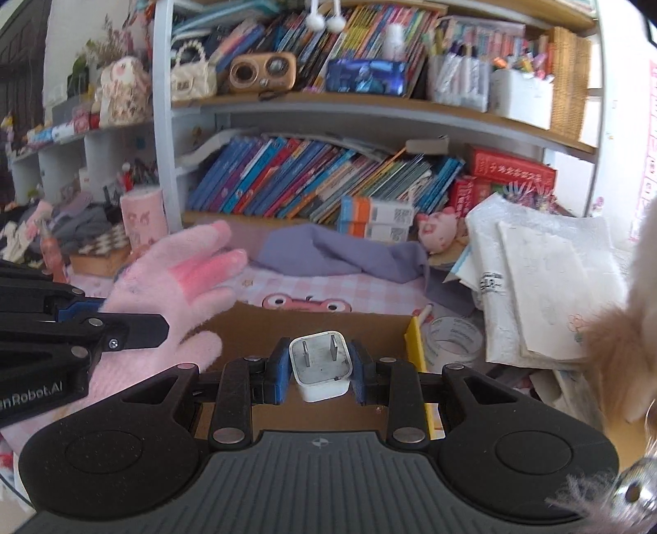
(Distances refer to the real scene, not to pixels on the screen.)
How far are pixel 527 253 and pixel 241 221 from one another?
582 millimetres

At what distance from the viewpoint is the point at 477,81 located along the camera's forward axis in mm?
390

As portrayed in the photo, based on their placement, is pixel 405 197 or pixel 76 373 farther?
pixel 405 197

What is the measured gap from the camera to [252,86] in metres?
0.510

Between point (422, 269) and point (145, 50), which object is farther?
point (145, 50)

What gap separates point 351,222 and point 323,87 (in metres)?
0.277

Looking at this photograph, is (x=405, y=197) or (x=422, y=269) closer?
(x=422, y=269)

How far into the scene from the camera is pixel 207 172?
73.0 cm

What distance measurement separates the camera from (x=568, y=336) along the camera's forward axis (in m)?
0.292

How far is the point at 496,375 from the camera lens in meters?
0.332

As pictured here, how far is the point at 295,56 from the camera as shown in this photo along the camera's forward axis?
0.519 meters

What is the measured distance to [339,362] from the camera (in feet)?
0.385

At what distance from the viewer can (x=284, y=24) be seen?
48.2 cm

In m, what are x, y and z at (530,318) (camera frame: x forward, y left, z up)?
(0.317, -0.267, -0.057)

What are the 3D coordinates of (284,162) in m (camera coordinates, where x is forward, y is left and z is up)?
(0.640, 0.075, 0.245)

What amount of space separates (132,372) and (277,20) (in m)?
0.677

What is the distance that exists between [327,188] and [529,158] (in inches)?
19.34

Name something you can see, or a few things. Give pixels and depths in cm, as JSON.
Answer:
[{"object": "glove", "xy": [181, 288], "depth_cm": 16.7}, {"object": "white plug adapter", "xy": [322, 366], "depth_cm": 11.6}, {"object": "box", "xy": [312, 325], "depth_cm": 29.5}]
